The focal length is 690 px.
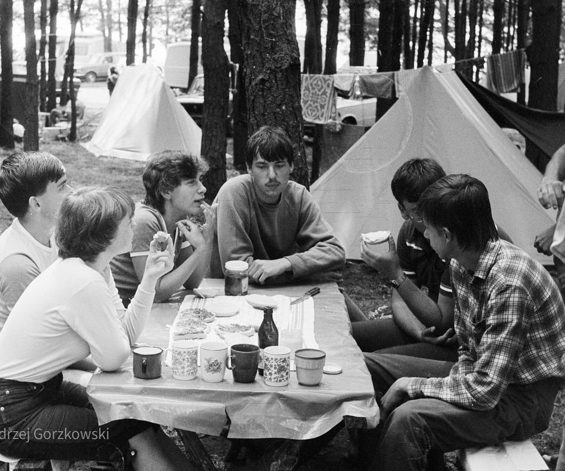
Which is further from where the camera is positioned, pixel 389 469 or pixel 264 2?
pixel 264 2

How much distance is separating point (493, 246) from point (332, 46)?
7.99 meters

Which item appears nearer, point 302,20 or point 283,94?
point 283,94

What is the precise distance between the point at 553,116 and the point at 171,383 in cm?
571

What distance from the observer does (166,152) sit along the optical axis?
345 centimetres

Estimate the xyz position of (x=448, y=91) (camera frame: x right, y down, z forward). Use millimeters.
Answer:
(1533, -1333, 6363)

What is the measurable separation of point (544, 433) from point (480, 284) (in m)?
1.56

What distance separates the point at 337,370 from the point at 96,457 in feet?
3.00

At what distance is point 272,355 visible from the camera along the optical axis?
2256mm

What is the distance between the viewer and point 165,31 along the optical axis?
3098 cm

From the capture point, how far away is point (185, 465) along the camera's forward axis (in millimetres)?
2508

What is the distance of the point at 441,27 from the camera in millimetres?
18922

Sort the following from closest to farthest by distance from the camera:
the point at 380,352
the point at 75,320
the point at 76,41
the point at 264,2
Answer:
the point at 75,320 → the point at 380,352 → the point at 264,2 → the point at 76,41

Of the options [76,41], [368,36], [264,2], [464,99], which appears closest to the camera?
[264,2]

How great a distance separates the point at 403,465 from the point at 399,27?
8.28 meters

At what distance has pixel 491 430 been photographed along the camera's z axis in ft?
8.05

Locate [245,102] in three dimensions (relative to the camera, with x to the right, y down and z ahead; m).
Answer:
(-0.54, -1.92, 9.91)

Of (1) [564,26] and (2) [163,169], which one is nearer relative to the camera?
(2) [163,169]

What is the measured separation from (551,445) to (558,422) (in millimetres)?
315

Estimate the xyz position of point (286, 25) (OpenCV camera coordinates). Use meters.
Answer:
(0.03, -1.50, 4.94)

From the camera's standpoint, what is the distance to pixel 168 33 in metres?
31.1

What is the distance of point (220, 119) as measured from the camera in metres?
8.01

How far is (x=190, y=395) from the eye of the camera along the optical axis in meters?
2.25
